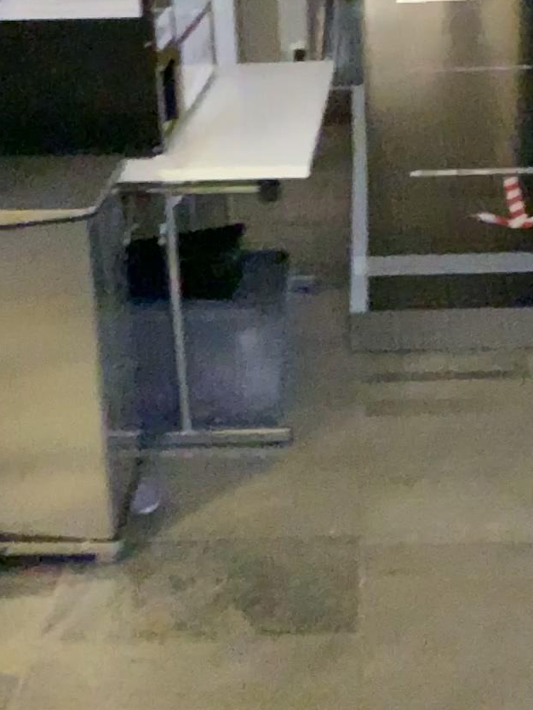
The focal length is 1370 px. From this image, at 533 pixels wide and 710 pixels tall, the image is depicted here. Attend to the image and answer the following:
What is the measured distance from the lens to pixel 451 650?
8.20 ft

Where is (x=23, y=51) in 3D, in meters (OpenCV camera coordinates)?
(-0.54, -0.68, 3.04)

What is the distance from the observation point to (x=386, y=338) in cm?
382

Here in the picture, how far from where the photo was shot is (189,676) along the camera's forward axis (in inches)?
97.6

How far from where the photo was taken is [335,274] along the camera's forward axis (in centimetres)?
426

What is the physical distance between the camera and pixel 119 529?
9.60 ft

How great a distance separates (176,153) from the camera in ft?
10.0

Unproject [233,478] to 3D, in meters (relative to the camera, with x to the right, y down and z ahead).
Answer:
(-0.07, 0.28, 3.15)

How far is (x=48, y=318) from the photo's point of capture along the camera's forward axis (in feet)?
8.76

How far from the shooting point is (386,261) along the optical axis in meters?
4.23

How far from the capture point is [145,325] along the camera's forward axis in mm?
3370

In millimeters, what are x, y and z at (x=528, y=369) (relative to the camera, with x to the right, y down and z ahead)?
(689, 41, 3587)
